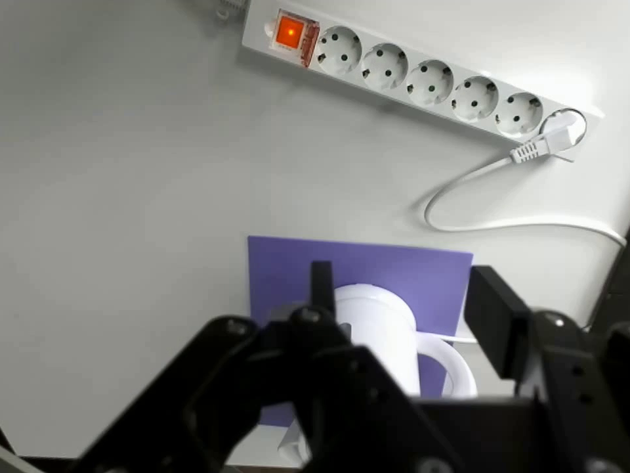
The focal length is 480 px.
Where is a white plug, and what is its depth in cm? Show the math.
Position in the image: (562, 130)
Edges: (515, 162), (583, 116)
Apparent span = √((583 - 515)² + (162 - 116)²) = 82 px
Physical span ≈ 6.9 cm
Distance = focal length · physical span / apparent span = 480 · 6.9 / 82 = 40.4 cm
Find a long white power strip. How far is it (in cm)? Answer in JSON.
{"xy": [294, 33], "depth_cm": 41.8}
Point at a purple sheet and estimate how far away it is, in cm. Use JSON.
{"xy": [422, 273], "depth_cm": 56.4}
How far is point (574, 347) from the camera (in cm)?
11.2
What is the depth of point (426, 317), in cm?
59.4
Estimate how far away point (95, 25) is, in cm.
46.0
